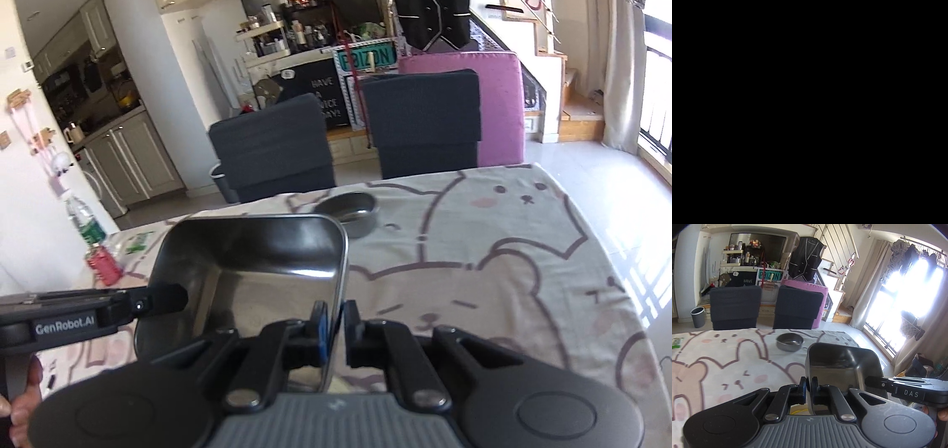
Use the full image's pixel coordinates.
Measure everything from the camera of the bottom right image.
If I'm looking through this camera, how far away is the square steel tray at pixel (x=843, y=362)? Answer in a sentence.
From where the picture was taken, the square steel tray at pixel (x=843, y=362) is about 21.5 centimeters away.
How far away from the viewer does the cloth at pixel (x=724, y=362) sit? Answer in a sentence.
In this image, the depth of the cloth at pixel (x=724, y=362) is roughly 38.9 centimeters.
Figure out whether the point at (x=736, y=356) or the point at (x=841, y=268) is nearer the camera. Answer in a sentence.
From the camera's viewpoint, the closer of the point at (x=841, y=268) and the point at (x=736, y=356) is the point at (x=736, y=356).
